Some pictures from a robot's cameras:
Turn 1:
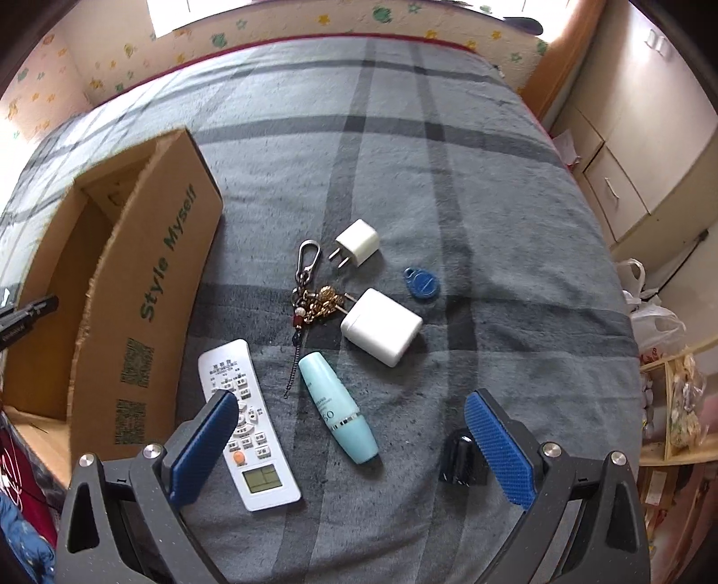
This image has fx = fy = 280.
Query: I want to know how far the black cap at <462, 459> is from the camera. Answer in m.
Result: Roughly 0.163 meters.
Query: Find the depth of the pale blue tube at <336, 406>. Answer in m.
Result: Looks like 0.182 meters.
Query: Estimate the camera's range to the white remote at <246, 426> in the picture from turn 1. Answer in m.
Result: It's roughly 0.181 meters from the lens.
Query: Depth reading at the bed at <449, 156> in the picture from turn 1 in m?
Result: Looks like 0.307 meters.
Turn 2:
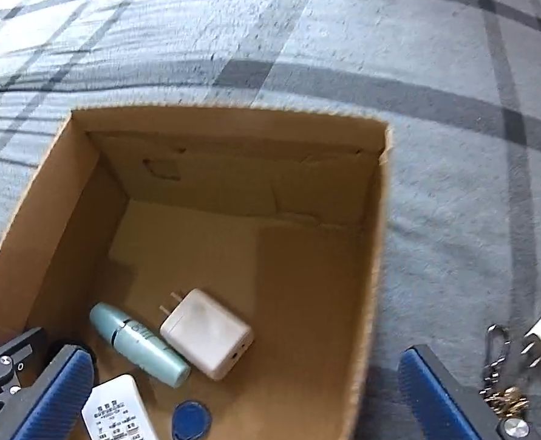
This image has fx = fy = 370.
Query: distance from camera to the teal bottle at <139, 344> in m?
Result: Around 0.234 meters.
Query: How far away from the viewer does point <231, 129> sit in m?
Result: 0.220 meters.
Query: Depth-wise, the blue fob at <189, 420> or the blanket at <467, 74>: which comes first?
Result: That would be the blue fob.
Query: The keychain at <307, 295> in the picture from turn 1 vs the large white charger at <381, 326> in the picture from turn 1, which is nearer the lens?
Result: The large white charger, by the look of it.
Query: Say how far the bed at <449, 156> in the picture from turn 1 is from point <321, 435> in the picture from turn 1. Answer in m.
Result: Looks like 0.351 meters.
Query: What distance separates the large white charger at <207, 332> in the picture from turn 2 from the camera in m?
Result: About 0.230 meters from the camera.
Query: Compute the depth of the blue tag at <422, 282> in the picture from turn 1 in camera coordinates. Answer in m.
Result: Roughly 0.235 meters.
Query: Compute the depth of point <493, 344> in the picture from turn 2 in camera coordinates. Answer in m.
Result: I'd say 0.232 meters.
